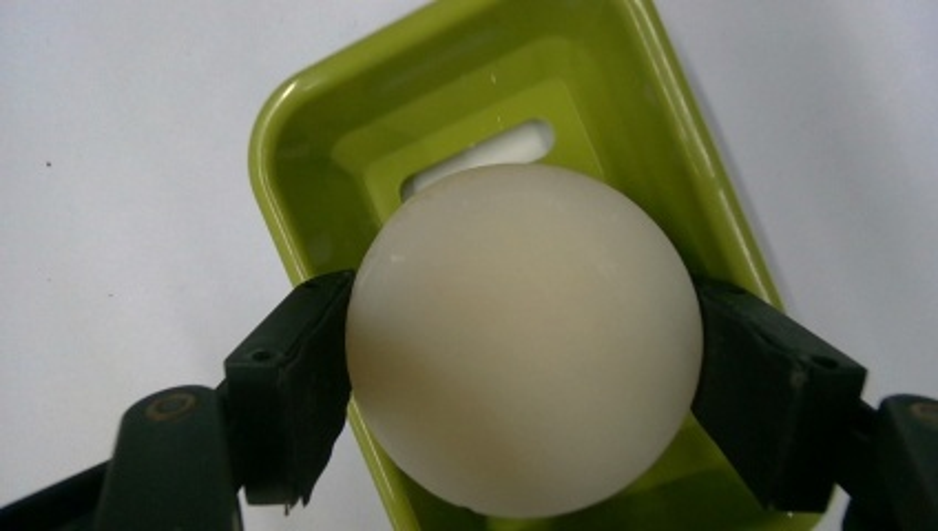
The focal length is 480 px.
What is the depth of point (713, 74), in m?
0.13
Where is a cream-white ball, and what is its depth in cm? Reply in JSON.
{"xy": [525, 341], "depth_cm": 7.2}
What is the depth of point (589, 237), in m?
0.07
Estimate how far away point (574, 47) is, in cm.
11.4
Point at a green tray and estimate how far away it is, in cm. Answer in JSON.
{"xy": [487, 65], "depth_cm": 11.7}
